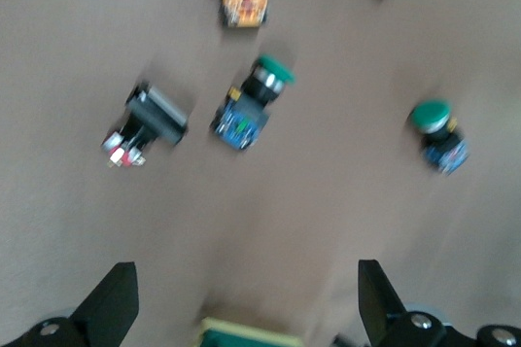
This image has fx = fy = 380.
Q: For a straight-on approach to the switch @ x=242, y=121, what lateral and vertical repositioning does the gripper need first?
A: Just 0.013 m to the left and 0.050 m up.
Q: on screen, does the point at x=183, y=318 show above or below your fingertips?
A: The point at x=183, y=318 appears below the fingertips in the picture.
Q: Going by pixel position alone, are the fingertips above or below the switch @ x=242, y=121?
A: In the shot, the fingertips are below the switch @ x=242, y=121.
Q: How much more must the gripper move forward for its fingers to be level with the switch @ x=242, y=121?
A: Something like 0.156 m.
